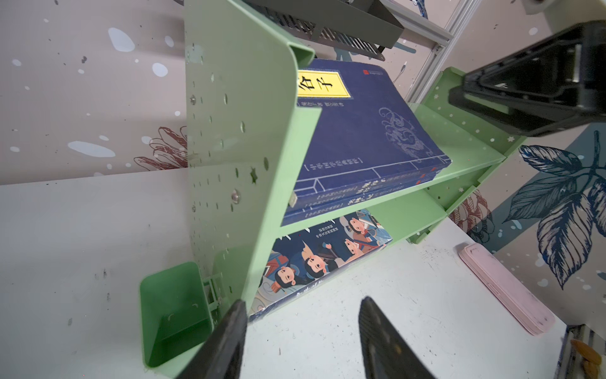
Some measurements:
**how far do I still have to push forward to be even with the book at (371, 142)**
10.8 centimetres

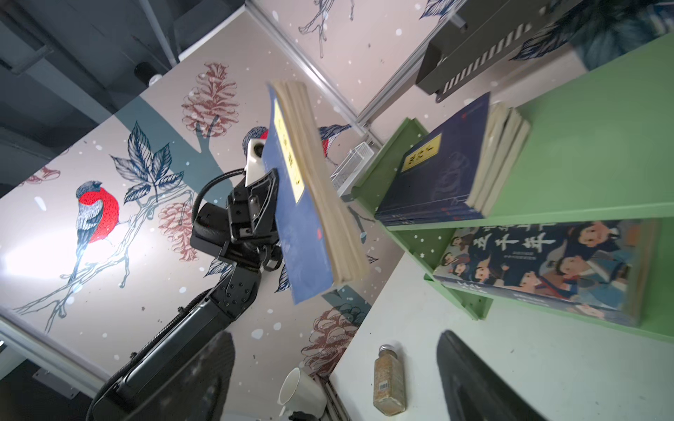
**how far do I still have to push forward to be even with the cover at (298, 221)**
13.2 centimetres

